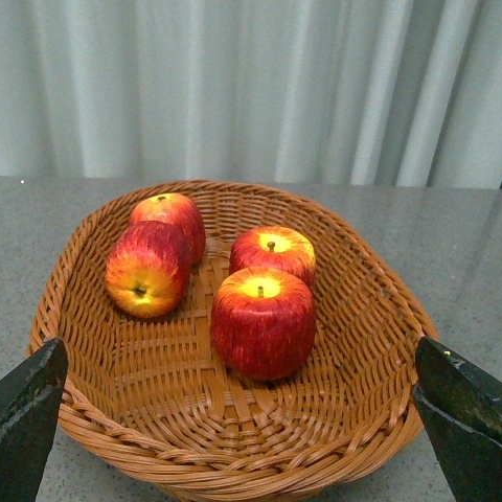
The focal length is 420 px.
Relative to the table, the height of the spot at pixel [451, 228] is 0.00m.
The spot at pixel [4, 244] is 0.00m above the table.
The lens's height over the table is 0.22m.
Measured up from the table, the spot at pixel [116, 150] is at 0.04m.
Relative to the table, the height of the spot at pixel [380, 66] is 0.17m.
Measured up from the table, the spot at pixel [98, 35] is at 0.20m.
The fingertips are 0.15m off the table.
